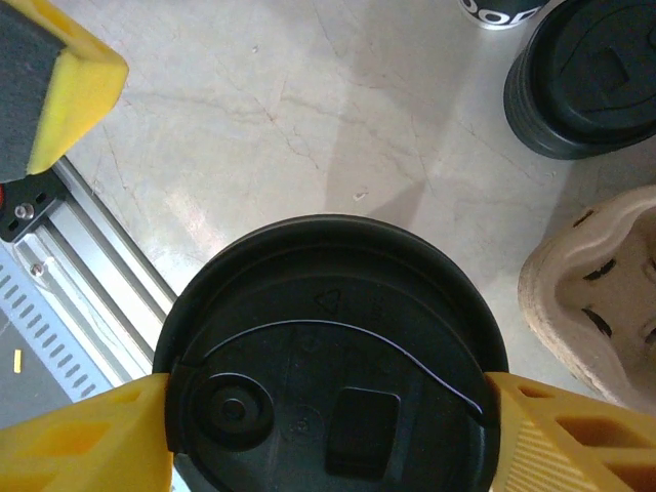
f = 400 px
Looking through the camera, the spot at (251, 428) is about 8.7 cm away.
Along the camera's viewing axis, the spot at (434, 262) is 9.3 cm out.
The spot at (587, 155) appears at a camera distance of 25.0 cm.
